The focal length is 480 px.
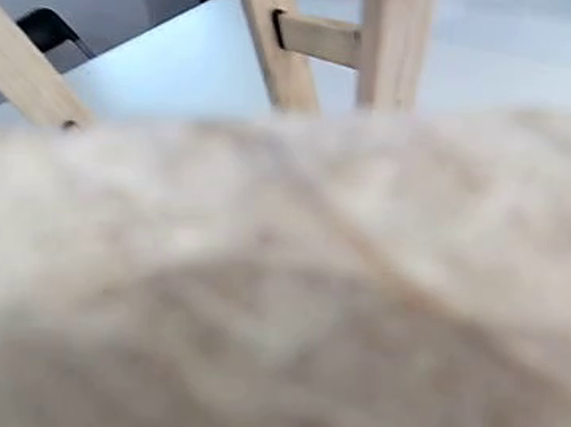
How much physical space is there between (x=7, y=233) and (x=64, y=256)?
1.9cm

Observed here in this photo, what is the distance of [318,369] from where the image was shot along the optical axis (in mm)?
71

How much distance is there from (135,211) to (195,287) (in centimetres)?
2.9

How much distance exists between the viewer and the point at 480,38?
1.839 feet

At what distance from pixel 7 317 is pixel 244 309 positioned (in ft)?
0.119

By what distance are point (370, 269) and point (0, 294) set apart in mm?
65

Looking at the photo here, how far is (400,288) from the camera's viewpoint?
0.297ft

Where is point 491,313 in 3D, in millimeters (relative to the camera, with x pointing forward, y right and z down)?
(92, 37, 18)

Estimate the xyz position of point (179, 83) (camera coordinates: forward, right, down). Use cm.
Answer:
(69.3, -15.5, -19.1)

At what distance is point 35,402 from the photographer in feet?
0.191

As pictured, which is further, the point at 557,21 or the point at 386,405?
the point at 557,21

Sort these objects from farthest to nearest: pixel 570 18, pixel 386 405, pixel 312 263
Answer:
pixel 570 18
pixel 312 263
pixel 386 405

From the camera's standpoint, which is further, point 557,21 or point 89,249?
point 557,21

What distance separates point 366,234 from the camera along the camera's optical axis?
0.105 meters

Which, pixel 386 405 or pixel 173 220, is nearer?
pixel 386 405

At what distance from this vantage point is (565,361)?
8.6 centimetres

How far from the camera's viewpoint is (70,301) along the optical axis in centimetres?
7.2

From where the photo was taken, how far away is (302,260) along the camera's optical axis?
0.296 ft

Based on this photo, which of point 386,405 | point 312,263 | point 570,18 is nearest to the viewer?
point 386,405

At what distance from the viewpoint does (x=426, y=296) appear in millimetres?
92

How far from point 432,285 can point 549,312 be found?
0.077 ft

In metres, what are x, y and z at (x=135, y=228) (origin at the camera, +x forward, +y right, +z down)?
(0.093, -0.030, 0.003)

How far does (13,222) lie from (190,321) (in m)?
0.046
